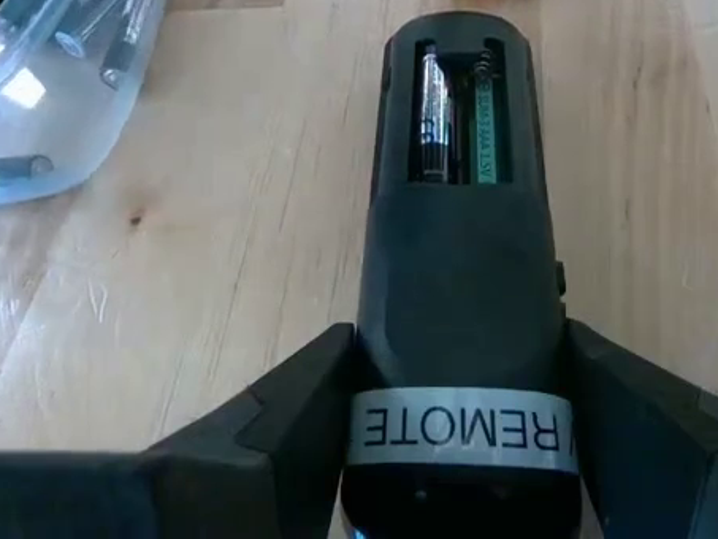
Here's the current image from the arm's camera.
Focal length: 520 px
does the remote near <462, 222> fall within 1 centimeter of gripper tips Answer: Nope.
